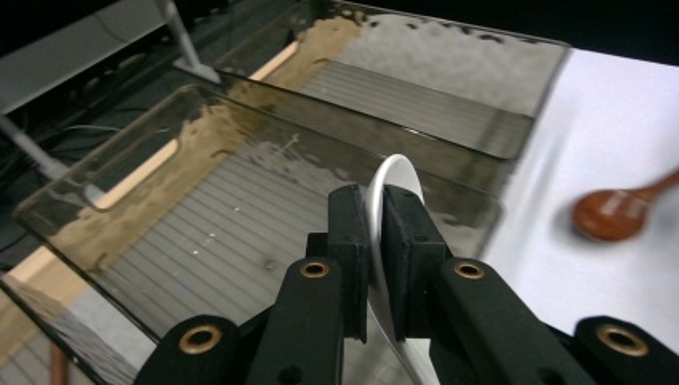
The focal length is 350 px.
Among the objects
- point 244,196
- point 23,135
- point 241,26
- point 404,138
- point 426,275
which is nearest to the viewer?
point 426,275

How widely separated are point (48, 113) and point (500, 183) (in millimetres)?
1987

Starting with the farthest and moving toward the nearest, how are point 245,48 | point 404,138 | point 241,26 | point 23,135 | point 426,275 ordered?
point 241,26 > point 23,135 > point 245,48 > point 404,138 > point 426,275

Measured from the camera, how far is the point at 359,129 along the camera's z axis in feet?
0.81

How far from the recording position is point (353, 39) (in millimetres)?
383

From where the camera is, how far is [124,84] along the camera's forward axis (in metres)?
1.70

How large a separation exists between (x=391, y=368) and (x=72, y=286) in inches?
9.54

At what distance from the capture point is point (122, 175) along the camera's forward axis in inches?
10.66

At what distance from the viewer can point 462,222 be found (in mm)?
217

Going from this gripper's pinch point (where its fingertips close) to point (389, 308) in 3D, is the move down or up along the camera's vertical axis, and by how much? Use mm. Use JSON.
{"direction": "down", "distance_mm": 24}

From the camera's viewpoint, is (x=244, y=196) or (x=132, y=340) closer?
(x=132, y=340)

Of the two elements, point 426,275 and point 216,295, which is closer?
point 426,275

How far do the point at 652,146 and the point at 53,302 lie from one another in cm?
49.0

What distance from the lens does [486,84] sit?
0.34 meters

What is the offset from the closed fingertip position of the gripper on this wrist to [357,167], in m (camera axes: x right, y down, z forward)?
(0.003, -0.023, 0.125)

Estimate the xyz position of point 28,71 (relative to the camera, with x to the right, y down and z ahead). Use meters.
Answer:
(-1.095, -0.424, 1.217)

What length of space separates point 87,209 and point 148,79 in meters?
1.74

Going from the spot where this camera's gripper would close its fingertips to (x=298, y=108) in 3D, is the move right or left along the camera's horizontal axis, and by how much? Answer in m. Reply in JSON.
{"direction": "left", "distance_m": 0.041}

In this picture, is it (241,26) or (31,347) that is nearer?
(31,347)

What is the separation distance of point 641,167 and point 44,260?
474 mm

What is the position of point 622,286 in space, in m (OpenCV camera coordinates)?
(0.189, 0.063, 0.228)

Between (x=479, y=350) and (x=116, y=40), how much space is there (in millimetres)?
1799

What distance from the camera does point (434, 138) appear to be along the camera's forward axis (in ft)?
0.71

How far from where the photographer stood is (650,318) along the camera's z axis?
8.47 inches

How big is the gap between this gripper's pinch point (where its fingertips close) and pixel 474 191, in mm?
104

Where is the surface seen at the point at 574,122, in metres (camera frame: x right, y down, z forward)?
(0.222, -0.064, 0.323)

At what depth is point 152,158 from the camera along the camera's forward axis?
0.943ft
